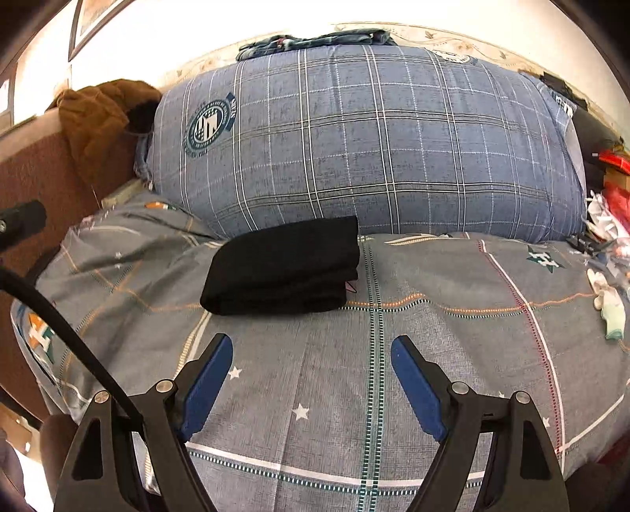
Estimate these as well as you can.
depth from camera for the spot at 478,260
about 34.6 centimeters
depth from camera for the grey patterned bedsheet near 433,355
about 22.3 centimeters
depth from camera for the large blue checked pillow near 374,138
about 42.0 centimeters
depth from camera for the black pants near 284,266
about 30.0 centimeters
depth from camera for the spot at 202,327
about 31.0 centimeters
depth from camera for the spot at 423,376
about 7.6 centimeters
